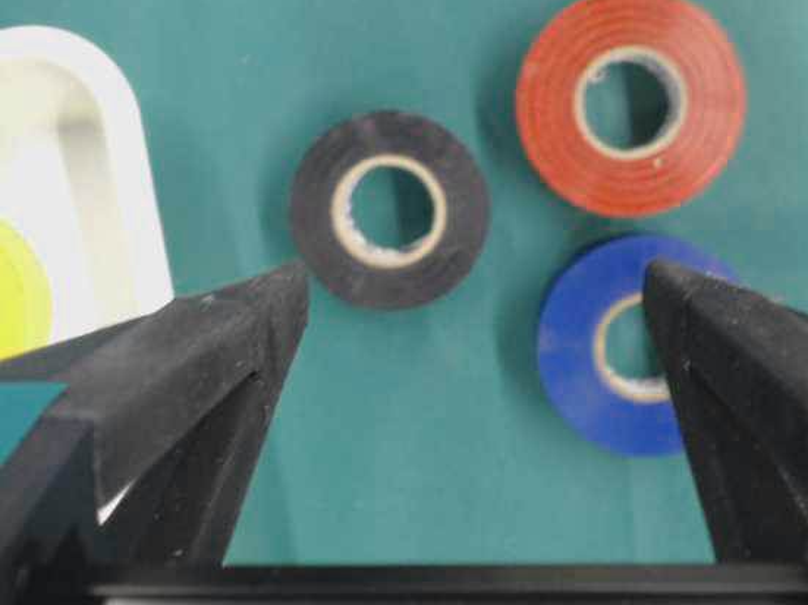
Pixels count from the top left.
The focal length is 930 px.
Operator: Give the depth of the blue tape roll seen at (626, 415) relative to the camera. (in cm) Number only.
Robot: 31.9
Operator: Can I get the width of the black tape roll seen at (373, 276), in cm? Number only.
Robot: 6.7
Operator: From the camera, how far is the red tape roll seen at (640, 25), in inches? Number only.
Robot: 12.1
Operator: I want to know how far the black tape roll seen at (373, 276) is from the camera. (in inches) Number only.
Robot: 12.5
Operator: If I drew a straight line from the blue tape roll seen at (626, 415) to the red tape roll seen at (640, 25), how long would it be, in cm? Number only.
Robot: 13.1
